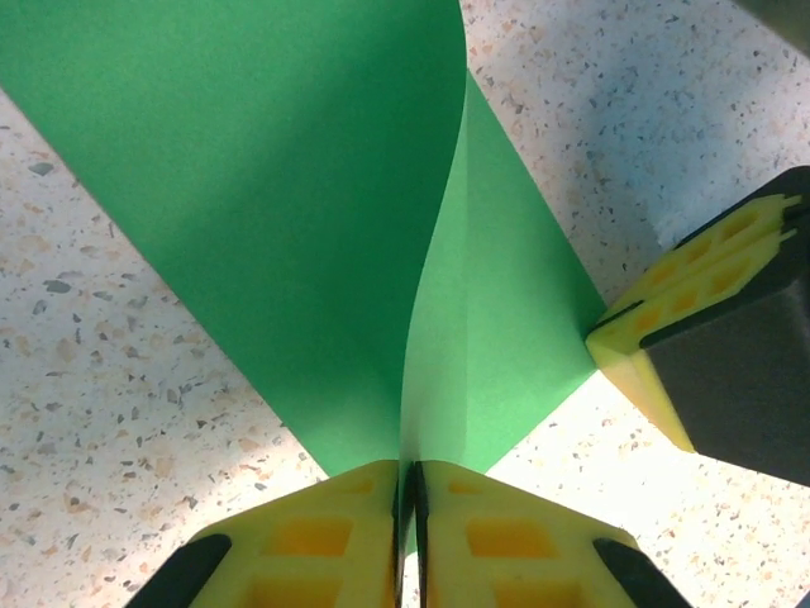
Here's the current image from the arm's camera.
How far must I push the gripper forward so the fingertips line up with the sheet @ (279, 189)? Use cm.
5.7 cm ahead.
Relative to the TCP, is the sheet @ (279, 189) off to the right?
no
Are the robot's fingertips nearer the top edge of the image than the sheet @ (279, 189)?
No.
